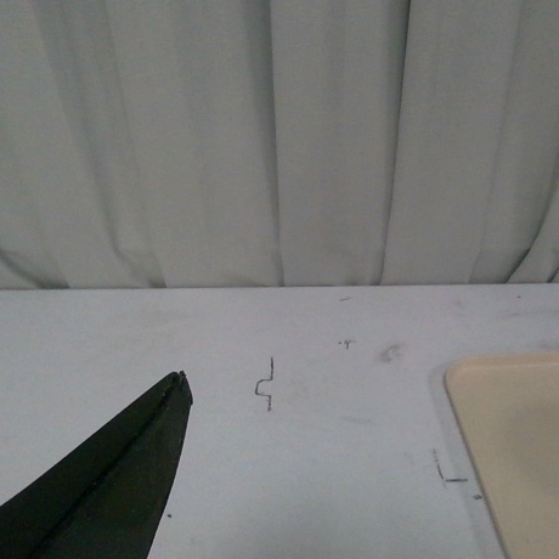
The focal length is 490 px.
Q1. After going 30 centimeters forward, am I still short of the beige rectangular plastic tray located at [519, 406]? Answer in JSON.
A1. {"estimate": false}

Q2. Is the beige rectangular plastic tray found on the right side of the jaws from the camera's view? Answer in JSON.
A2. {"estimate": true}

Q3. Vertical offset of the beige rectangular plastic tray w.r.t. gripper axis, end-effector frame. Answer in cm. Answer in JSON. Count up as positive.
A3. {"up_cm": -24.8}

